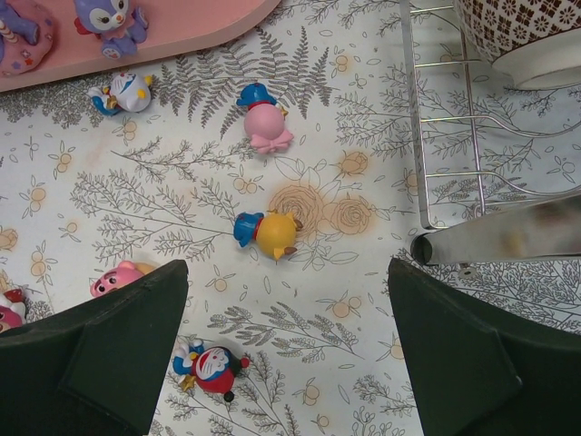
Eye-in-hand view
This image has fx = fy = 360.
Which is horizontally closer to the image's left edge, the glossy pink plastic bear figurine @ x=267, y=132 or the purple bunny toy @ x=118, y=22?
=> The purple bunny toy
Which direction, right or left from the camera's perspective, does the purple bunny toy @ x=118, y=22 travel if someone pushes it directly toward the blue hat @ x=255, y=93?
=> Right
